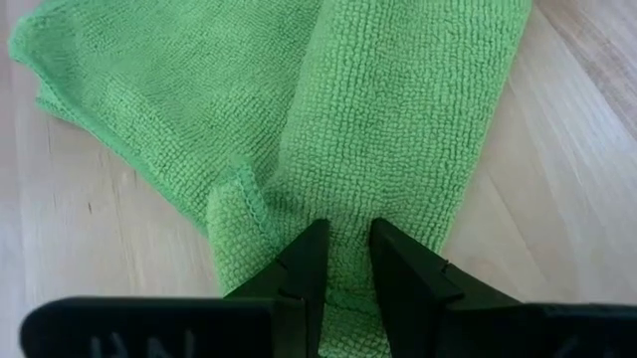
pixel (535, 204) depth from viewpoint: 9.8 cm
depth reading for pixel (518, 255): 9.5 cm
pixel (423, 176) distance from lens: 9.9 cm
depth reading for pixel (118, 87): 12.6 cm
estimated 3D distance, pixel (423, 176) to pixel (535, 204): 3.6 cm
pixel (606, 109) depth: 10.2 cm
